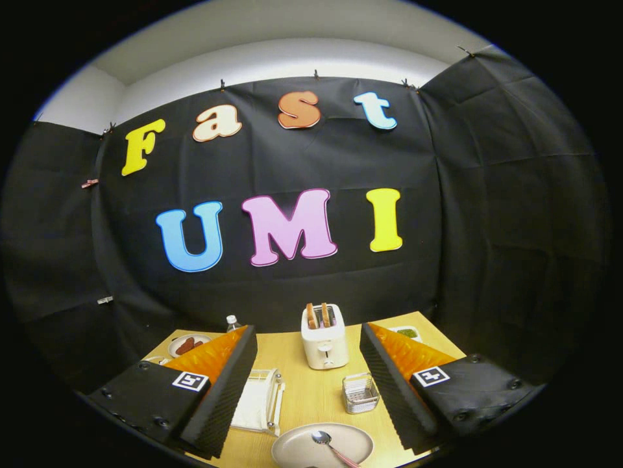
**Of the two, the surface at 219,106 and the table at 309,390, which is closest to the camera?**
The table at 309,390.

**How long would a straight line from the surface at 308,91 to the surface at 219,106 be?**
44.8 cm.

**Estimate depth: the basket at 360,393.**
36.1 cm.

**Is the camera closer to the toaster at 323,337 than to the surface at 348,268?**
Yes.

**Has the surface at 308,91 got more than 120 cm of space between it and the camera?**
No.

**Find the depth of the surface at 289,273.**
82.6 cm.

